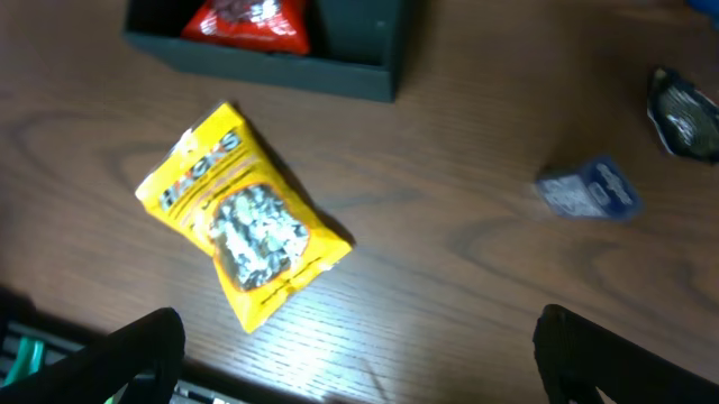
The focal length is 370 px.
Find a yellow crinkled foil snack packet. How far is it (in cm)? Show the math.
Location: (216, 192)
Edges: (177, 142), (299, 289)
Size in pixels = √((299 - 177)² + (289 - 142)²) = 191 px
Real size ≈ 16.6 cm
Distance = focal length · real size / size in pixels = 370 · 16.6 / 191 = 32.2 cm
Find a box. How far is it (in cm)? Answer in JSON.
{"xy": [351, 67], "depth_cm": 23.8}
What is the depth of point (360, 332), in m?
0.31
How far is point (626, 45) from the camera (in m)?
0.29
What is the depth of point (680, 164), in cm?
28.2
